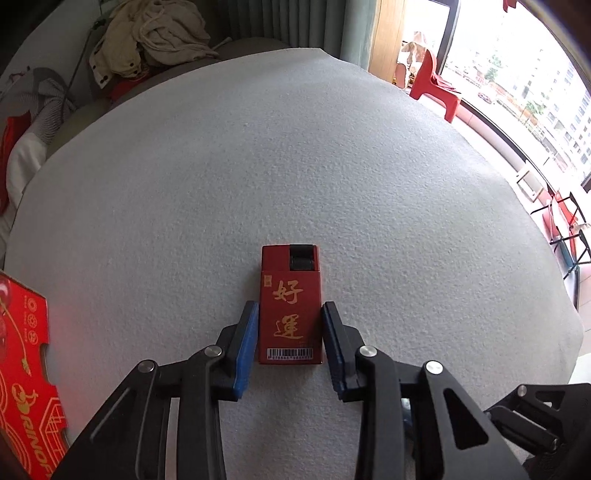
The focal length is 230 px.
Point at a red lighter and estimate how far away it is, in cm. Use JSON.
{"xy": [290, 307], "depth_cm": 11.5}
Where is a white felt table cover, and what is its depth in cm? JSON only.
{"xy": [259, 166], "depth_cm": 17.9}
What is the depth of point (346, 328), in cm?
9.8
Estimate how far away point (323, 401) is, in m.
0.10
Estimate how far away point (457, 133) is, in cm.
22.8
